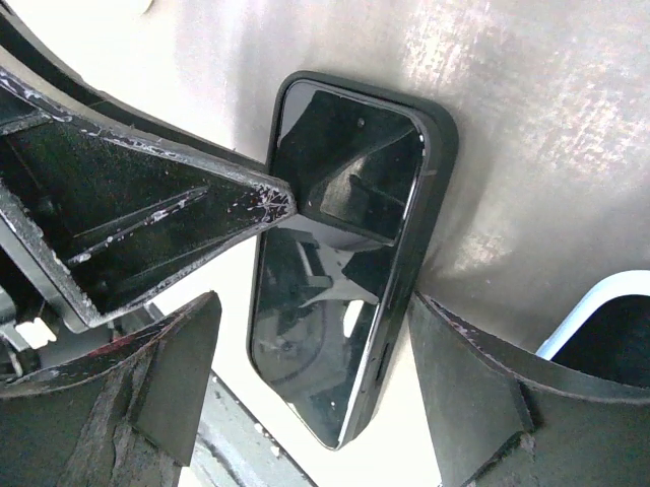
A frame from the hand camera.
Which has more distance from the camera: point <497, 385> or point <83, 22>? point <83, 22>
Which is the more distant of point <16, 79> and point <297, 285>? point <297, 285>
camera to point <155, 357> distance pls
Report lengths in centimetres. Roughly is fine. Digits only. 9
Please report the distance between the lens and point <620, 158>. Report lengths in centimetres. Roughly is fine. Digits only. 10
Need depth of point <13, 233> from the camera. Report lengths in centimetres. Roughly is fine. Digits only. 11
